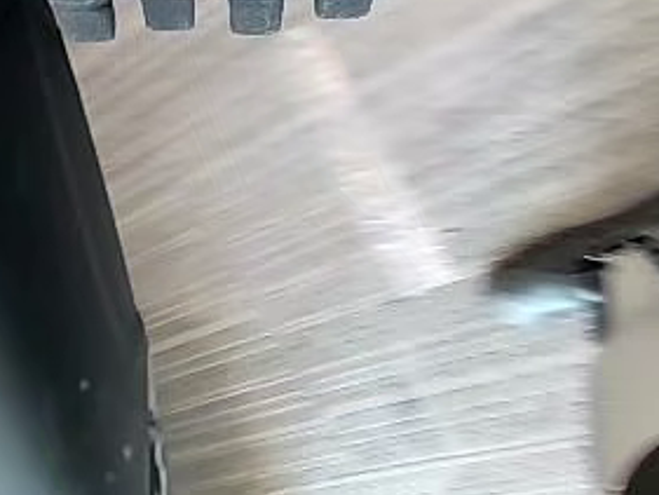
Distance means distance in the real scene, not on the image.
Measure how far pixel (x=341, y=493) and pixel (x=531, y=346) are from each other. Answer: From pixel (x=341, y=493) to pixel (x=531, y=346) it is 35.4 cm.
Please report the distance between the lens and pixel (x=341, y=493). Answer: The z-distance from the camera to pixel (x=341, y=493) is 98.0 cm.
Pixel (x=228, y=364) vs pixel (x=322, y=87): how much deeper into the scene is the first? Answer: Taking pixel (x=322, y=87) as the reference, pixel (x=228, y=364) is farther away by 23.2 cm.
Which is at less depth: pixel (x=19, y=92) or pixel (x=531, y=346)? Answer: Of the two, pixel (x=19, y=92) and pixel (x=531, y=346), the one nearest the camera is pixel (x=19, y=92).
Please report the distance between the lens and pixel (x=388, y=146). Answer: The camera is separated from pixel (x=388, y=146) by 71.5 cm.
How far back from the lens is pixel (x=359, y=282)? Answer: The distance between the lens and pixel (x=359, y=282) is 80.7 cm.
